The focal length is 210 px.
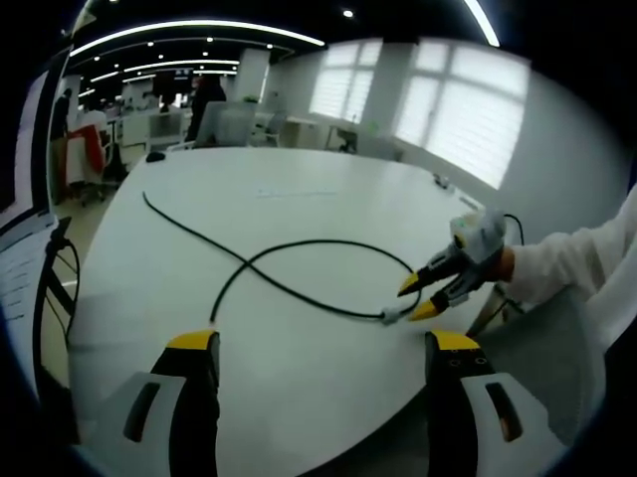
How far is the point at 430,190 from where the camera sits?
118.9cm

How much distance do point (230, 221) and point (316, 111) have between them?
419.3cm

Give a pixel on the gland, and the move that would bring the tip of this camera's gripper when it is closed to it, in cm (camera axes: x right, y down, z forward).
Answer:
(389, 318), offset (10.6, 6.7, 19.2)

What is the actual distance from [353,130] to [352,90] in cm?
76.2

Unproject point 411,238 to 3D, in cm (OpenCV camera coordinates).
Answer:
(26.3, -0.5, 57.5)

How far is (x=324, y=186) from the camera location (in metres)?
0.742

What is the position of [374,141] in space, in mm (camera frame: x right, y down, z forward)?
(442, -813, 1569)

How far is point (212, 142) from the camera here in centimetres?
123.5

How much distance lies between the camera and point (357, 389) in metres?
0.213

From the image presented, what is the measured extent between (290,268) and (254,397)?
227 millimetres

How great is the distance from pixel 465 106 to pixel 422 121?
0.650 meters

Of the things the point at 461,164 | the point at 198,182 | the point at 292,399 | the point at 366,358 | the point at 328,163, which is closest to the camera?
the point at 292,399

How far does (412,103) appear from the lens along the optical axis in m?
2.196

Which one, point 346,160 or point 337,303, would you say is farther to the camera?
point 346,160

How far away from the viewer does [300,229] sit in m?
0.478

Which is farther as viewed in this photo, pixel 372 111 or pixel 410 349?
pixel 372 111

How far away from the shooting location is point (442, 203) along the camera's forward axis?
1013 mm

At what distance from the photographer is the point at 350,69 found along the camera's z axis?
2.767 metres
